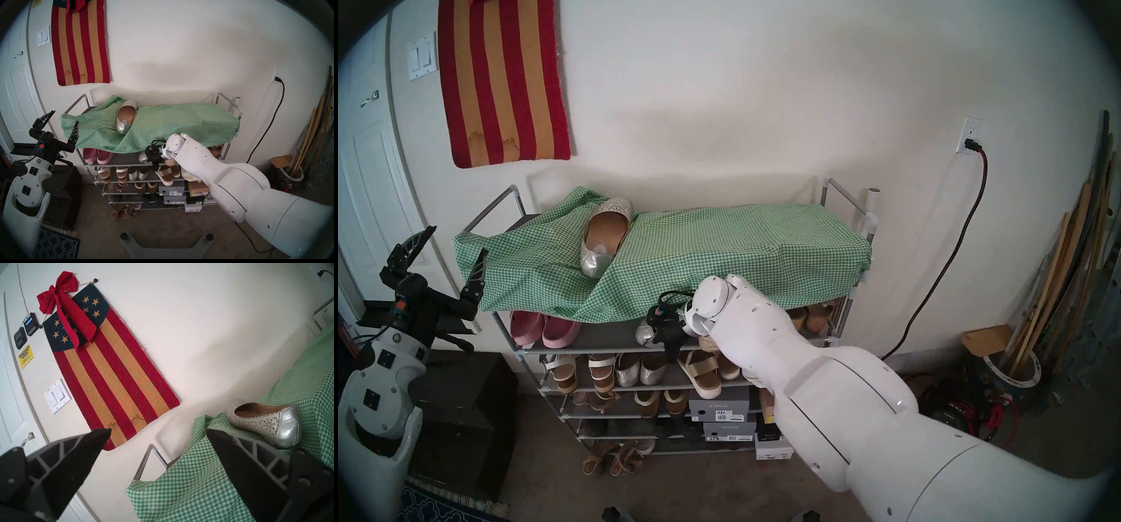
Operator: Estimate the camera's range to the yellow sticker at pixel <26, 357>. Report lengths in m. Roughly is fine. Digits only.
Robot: 0.62
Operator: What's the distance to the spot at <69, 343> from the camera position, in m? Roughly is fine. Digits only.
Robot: 0.59
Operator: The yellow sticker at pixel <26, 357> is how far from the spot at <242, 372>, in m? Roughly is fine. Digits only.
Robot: 1.00
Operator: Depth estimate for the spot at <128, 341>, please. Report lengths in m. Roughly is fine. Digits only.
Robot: 0.56
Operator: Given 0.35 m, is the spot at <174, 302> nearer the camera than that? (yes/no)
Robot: No.
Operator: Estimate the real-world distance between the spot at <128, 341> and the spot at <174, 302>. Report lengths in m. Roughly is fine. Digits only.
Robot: 0.24
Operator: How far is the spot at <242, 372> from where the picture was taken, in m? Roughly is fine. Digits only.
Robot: 0.52
